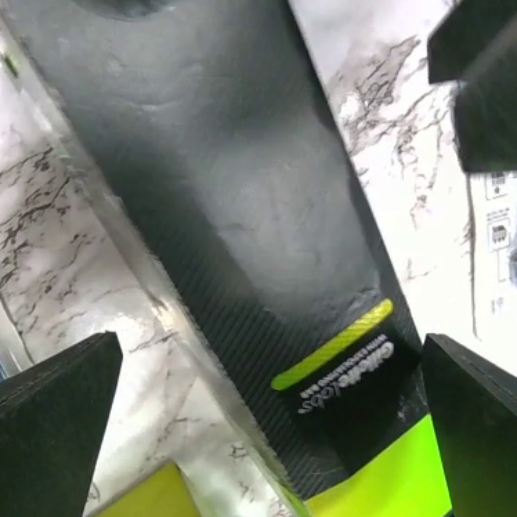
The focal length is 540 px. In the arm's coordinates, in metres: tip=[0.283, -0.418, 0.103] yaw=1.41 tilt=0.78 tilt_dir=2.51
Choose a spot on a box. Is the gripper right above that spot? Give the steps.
Box: pixel (158, 57)
Where the gripper would land: (269, 347)
Gap right in the picture ≈ -0.031 m
Gap up in the picture ≈ 0.069 m
Picture right, in the arm's axes = (cos(yaw), sin(yaw)) = (cos(1.41), sin(1.41)) = (0.160, 0.987)
Picture up, in the arm's axes = (-sin(yaw), cos(yaw)) = (-0.987, 0.160)
Move = gap right × picture right + gap up × picture up = -0.031 × (0.160, 0.987) + 0.069 × (-0.987, 0.160) = (-0.073, -0.020) m
Target = tip + move = (0.283, -0.418) + (-0.073, -0.020) = (0.210, -0.438) m
Length of the move = √((-0.073)² + (-0.020)²) = 0.076 m
Lined up (within 0.02 m)? 0.076 ≥ 0.02, so no
